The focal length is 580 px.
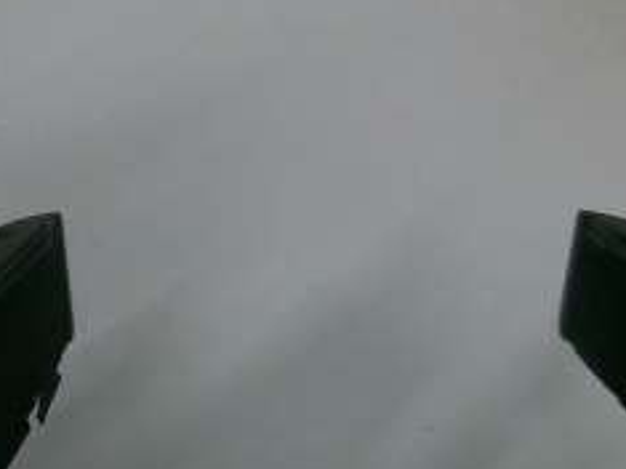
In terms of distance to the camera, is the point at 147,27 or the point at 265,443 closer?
the point at 265,443

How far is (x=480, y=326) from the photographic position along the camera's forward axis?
0.438 ft

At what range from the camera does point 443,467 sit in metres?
0.116

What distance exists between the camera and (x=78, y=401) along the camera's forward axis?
4.37 inches

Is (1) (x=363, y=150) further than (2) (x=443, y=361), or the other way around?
(1) (x=363, y=150)

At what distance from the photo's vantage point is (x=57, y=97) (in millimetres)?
148

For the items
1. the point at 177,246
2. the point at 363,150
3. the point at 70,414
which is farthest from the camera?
the point at 363,150

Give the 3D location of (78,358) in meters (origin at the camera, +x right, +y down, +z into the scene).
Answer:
(-0.048, 0.025, 0.115)

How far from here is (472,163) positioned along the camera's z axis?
0.518 feet

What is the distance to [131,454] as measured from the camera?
0.108 metres

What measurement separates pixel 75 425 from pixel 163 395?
0.68 inches

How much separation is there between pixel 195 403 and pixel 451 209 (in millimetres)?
78

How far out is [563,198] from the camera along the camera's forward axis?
6.15 inches

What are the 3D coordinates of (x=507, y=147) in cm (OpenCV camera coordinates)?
(5.2, -2.4, 16.3)

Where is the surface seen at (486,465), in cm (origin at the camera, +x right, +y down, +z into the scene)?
(3.3, 4.4, 11.8)

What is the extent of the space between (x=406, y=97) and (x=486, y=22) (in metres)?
0.047

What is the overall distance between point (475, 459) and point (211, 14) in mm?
140

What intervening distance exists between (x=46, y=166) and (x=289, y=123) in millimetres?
64

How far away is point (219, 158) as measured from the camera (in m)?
0.146

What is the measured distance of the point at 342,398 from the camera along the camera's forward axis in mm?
120

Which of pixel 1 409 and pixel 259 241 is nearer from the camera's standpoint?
pixel 1 409

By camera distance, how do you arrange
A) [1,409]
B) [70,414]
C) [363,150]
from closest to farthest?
[1,409]
[70,414]
[363,150]

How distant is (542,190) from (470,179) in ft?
0.062
